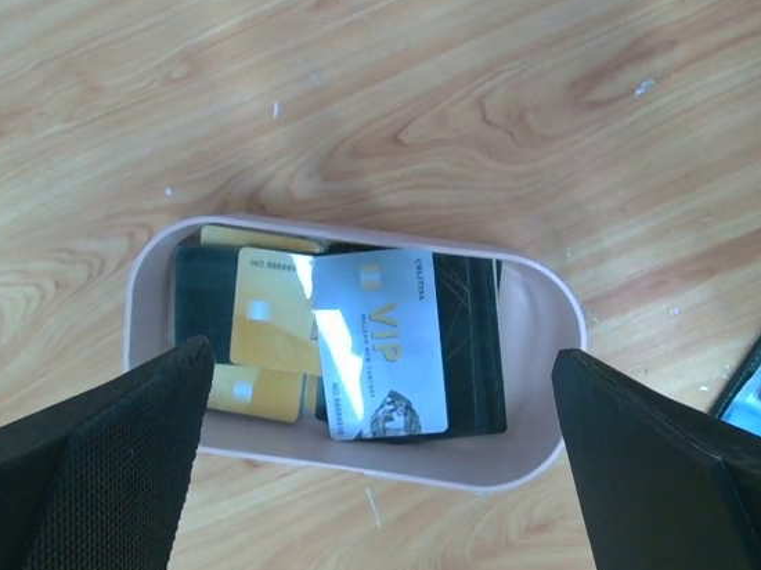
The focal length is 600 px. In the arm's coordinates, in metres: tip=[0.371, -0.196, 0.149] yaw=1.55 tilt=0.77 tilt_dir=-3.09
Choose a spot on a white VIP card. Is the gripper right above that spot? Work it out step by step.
White VIP card: pixel (377, 314)
Spot straight below the gripper: (404, 290)
Offset right in the picture: about -0.012 m
Offset up in the picture: about -0.011 m
Picture right, in the arm's axes = (cos(yaw), sin(yaw)) = (cos(1.55), sin(1.55)) = (0.021, 1.000)
Picture up, in the arm's axes = (-sin(yaw), cos(yaw)) = (-1.000, 0.021)
Move = offset right * picture right + offset up * picture up = -0.012 * (0.021, 1.000) + (-0.011) * (-1.000, 0.021) = (0.011, -0.012) m
Goal = tip + move = (0.371, -0.196) + (0.011, -0.012) = (0.382, -0.208) m
Distance to move = sqrt(0.011^2 + (-0.012)^2) = 0.016 m
Lined up (within 0.02 m)? 0.016 < 0.02, so yes
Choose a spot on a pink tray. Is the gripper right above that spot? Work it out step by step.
Pink tray: pixel (483, 464)
Spot straight below the gripper: (404, 290)
Offset right in the picture: about 0.038 m
Offset up in the picture: about -0.076 m
Picture right, in the arm's axes = (cos(yaw), sin(yaw)) = (cos(1.55), sin(1.55)) = (0.021, 1.000)
Picture up, in the arm's axes = (-sin(yaw), cos(yaw)) = (-1.000, 0.021)
Move = offset right * picture right + offset up * picture up = 0.038 * (0.021, 1.000) + (-0.076) * (-1.000, 0.021) = (0.077, 0.036) m
Goal = tip + move = (0.371, -0.196) + (0.077, 0.036) = (0.448, -0.160) m
Distance to move = sqrt(0.077^2 + 0.036^2) = 0.085 m
Lined up (within 0.02 m)? 0.085 >= 0.02, so no
